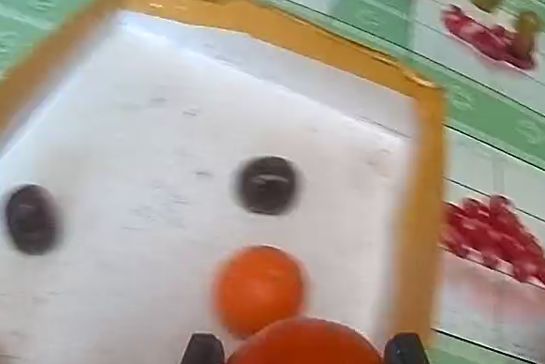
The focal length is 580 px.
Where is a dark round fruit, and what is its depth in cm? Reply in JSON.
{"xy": [265, 183], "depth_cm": 24.3}
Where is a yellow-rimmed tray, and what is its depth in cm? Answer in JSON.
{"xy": [135, 111], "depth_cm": 26.8}
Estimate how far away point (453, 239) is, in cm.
28.2
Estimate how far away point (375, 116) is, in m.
0.302
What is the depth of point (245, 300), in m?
0.200
